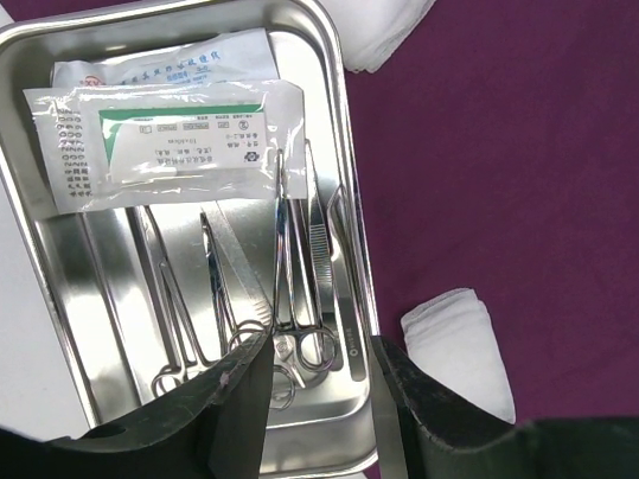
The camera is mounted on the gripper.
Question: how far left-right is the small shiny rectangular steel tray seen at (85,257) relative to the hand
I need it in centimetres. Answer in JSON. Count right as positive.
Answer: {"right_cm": -13.5}

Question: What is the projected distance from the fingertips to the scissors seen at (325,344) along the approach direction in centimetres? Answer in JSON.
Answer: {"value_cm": 6.8}

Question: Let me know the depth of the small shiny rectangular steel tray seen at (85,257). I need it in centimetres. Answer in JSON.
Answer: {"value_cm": 25.8}

